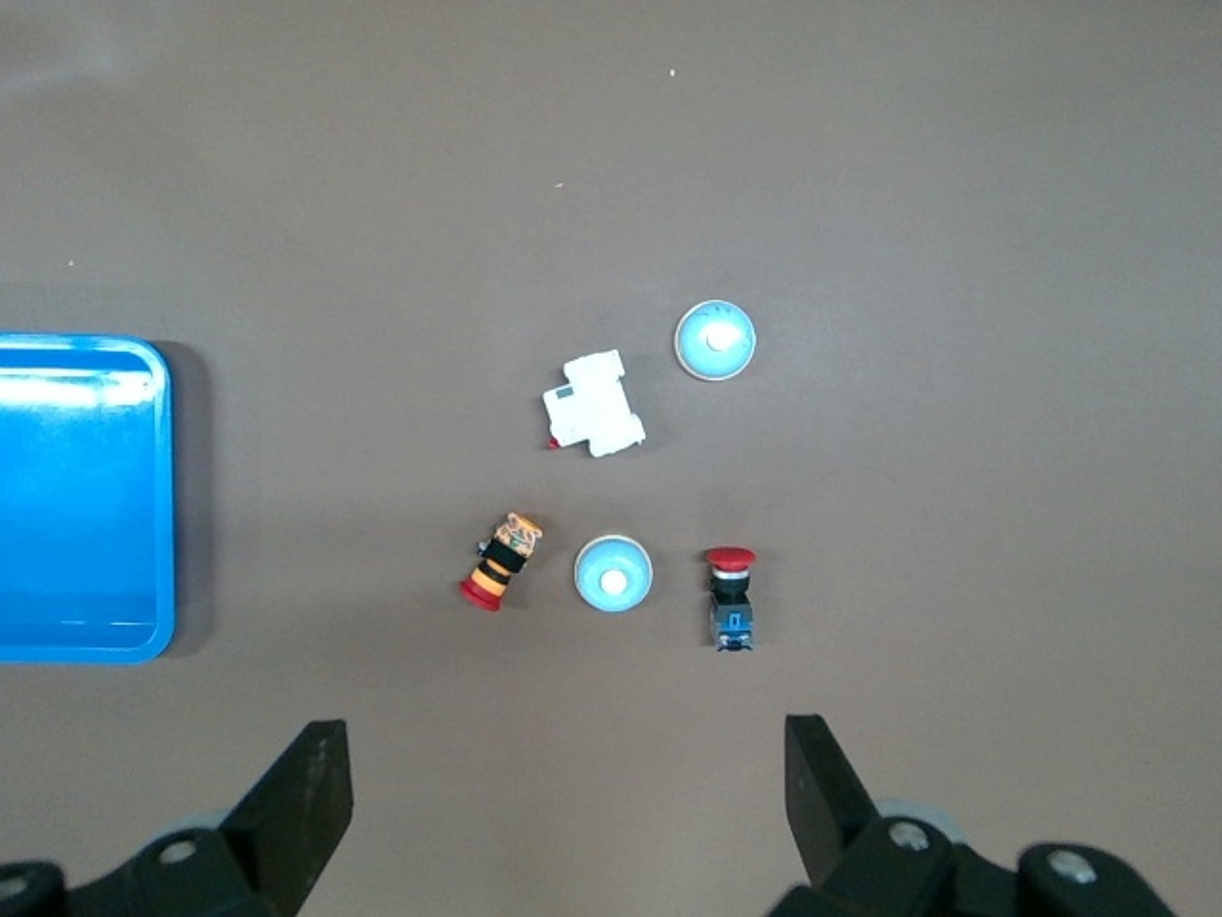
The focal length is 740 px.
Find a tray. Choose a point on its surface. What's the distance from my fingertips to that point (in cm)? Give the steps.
Where the fingertips would meet: at (566, 730), depth ≈ 16.4 cm
Tray: at (86, 449), depth ≈ 60.8 cm
Ahead = object depth − fingertip depth = 60.8 − 16.4 = 44.4 cm
Right of the fingertips ≈ -42.8 cm
Down from the fingertips ≈ -6.9 cm
Straight-line distance = √(ahead² + right² + down²) = √(44.4² + (-42.8)² + (-6.9)²) = 62.1 cm
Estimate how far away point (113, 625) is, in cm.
61.8
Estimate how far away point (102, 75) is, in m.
0.591
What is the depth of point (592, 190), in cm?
59.7
